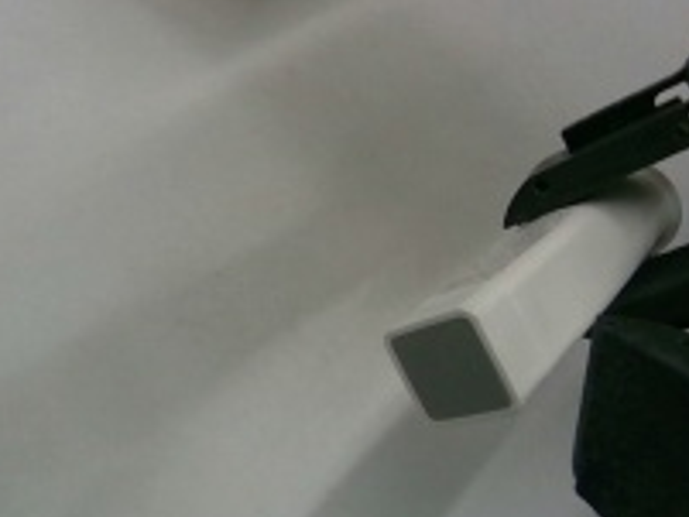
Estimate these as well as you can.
The z-distance from the camera to the spot at pixel (313,193) is 250 millimeters.
Comparing the spot at pixel (577,22) and the spot at pixel (416,220), the more distant object is the spot at pixel (577,22).
Between the spot at pixel (275,213) and the spot at pixel (416,73), the greater distance from the camera belongs to the spot at pixel (416,73).
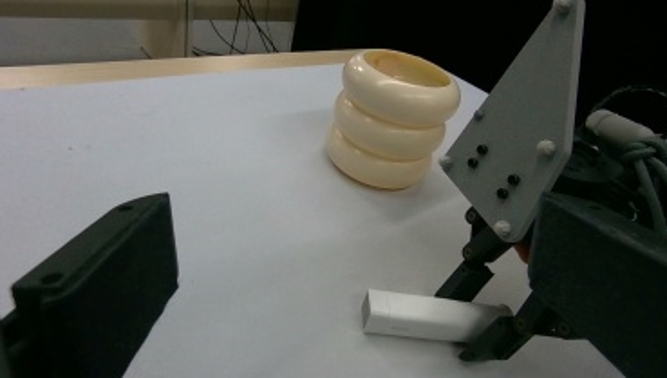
The z-distance from the camera to the spot at pixel (11,85) is 389 millimeters.
Comparing the spot at pixel (304,192) and the spot at pixel (230,62), the more distant object is the spot at pixel (230,62).
Between the spot at pixel (199,243) and the spot at pixel (460,156), the greater distance from the camera belongs to the spot at pixel (199,243).
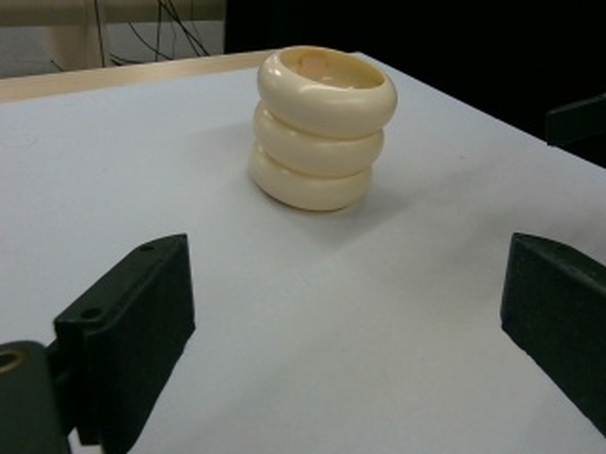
The z-distance from the camera to the spot at pixel (601,118) is 265 millimeters.
Comparing the spot at pixel (82,209) and the spot at pixel (178,21), the more distant object is the spot at pixel (178,21).
Between the spot at pixel (553,173) and the spot at pixel (283,129), the greater distance from the camera belongs to the spot at pixel (553,173).
